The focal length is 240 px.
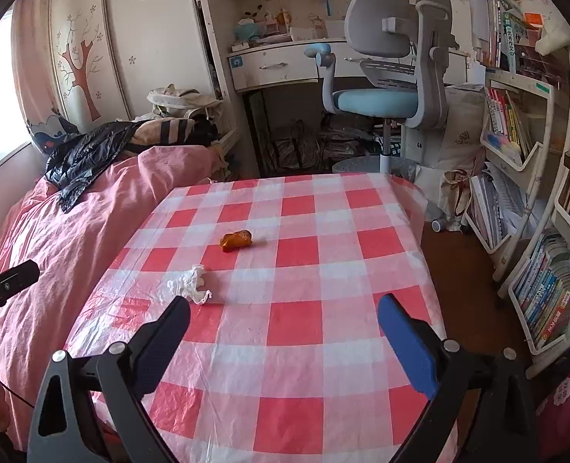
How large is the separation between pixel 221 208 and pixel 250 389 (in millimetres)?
325

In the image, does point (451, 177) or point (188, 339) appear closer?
point (188, 339)

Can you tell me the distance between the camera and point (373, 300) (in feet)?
0.762

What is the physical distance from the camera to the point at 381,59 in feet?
1.672

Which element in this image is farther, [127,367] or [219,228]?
[219,228]

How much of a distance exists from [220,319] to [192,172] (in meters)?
0.484

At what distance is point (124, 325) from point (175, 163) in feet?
1.570

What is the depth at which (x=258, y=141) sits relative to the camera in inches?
51.25

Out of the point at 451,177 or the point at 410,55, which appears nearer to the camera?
the point at 410,55

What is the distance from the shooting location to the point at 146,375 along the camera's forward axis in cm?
6.2

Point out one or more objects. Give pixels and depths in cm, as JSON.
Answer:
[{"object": "wrapper", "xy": [238, 240], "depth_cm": 32.7}, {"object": "desk chair", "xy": [391, 71], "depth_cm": 52.0}, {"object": "tissue", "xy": [189, 284], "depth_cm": 26.9}]

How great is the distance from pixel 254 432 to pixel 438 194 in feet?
3.178

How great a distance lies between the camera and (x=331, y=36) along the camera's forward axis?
1062 millimetres

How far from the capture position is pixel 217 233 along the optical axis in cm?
37.1

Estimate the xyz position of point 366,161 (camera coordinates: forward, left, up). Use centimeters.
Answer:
(104.1, -38.6, 32.9)

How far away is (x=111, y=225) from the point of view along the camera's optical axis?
0.389m

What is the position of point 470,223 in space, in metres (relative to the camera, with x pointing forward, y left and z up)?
(0.692, -0.699, 0.034)

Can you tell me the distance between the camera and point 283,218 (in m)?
0.374
